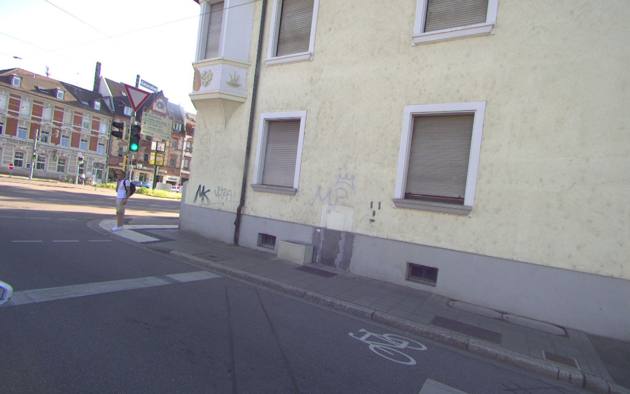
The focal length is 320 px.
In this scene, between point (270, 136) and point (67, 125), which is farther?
point (67, 125)

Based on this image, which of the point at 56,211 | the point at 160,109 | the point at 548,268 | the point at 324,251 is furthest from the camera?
the point at 160,109

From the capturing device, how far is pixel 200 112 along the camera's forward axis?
33.7 feet

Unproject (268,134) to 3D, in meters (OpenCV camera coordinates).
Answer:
(-1.31, -1.90, 8.94)

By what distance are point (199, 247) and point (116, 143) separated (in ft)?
189

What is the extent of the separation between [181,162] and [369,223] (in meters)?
66.4

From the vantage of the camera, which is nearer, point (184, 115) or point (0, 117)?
point (0, 117)

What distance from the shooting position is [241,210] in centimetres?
892

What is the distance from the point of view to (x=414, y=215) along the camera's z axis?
21.8 ft

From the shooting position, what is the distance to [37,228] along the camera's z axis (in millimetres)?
8321

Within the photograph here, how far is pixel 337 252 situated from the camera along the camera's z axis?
291 inches

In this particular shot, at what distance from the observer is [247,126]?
9.17 m

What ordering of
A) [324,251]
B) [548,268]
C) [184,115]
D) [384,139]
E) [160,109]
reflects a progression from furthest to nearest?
[184,115], [160,109], [324,251], [384,139], [548,268]

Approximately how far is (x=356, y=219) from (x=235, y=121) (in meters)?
4.66

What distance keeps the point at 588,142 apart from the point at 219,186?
8510 millimetres

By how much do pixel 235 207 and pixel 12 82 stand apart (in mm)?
54173

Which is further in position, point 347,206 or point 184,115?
point 184,115

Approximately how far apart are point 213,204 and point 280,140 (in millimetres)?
2875

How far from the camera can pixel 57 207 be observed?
13364 millimetres

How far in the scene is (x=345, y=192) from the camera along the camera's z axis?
747 centimetres

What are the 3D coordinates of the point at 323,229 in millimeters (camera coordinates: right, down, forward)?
(158, 537, 7660)

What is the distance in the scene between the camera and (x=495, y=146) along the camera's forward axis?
5.95 meters

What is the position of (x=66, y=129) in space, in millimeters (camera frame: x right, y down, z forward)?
(-37798, -11130, 49015)
